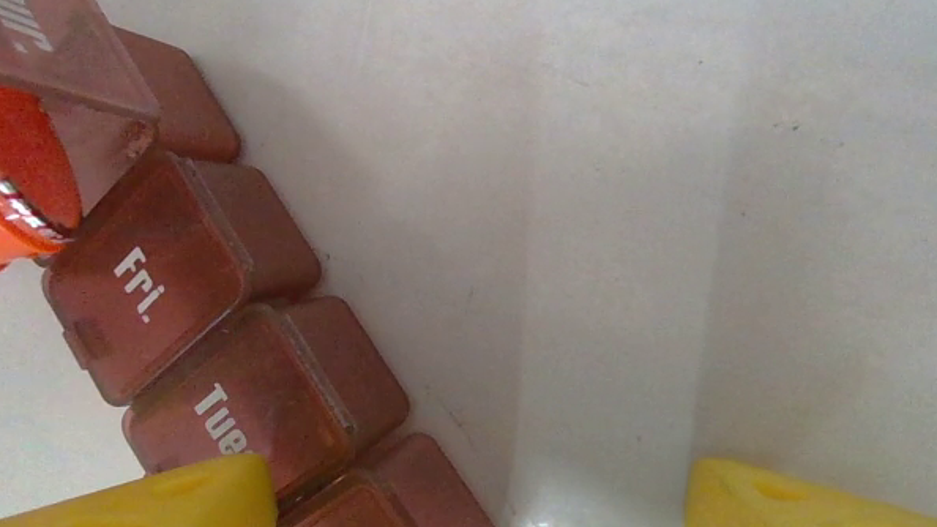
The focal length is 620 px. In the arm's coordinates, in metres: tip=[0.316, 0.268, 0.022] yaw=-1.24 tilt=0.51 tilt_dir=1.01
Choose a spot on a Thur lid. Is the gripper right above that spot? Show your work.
Thur lid: at (48, 38)
Where the gripper would land: (496, 464)
Error right in the image ~ -0.051 m
Error up in the image ~ 0.064 m
Image right, in the arm's axes = (cos(yaw), sin(yaw)) = (cos(-1.24), sin(-1.24)) = (0.325, -0.946)
Image up, in the arm's axes = (-sin(yaw), cos(yaw)) = (0.946, 0.325)
Move = error right * image right + error up * image up = -0.051 * (0.325, -0.946) + 0.064 * (0.946, 0.325) = (0.044, 0.069) m
Goal = tip + move = (0.316, 0.268) + (0.044, 0.069) = (0.360, 0.337) m
Length of the move = sqrt(0.044**2 + 0.069**2) = 0.082 m
Lined up (within 0.02 m)? 0.082 >= 0.02, so no
